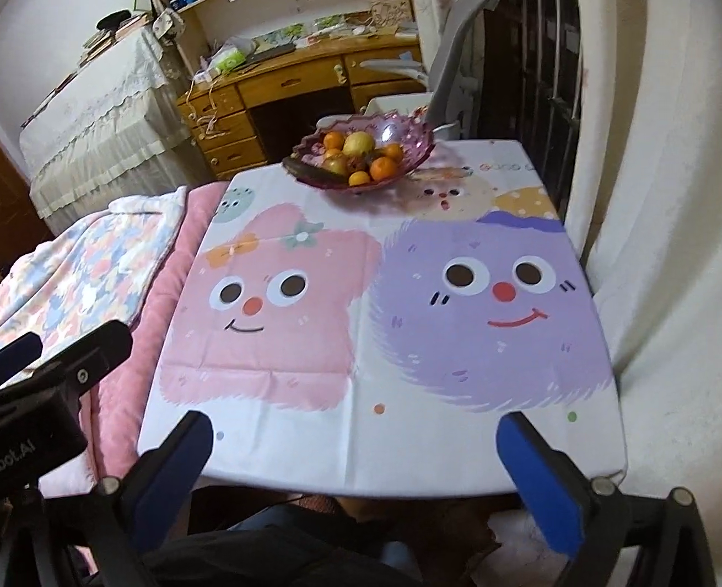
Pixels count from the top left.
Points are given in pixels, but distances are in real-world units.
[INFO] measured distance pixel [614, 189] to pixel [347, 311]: 415 millimeters
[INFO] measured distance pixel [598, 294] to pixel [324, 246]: 426 millimeters
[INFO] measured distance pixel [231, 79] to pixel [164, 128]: 454 millimeters
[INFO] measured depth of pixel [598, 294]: 381 millimeters
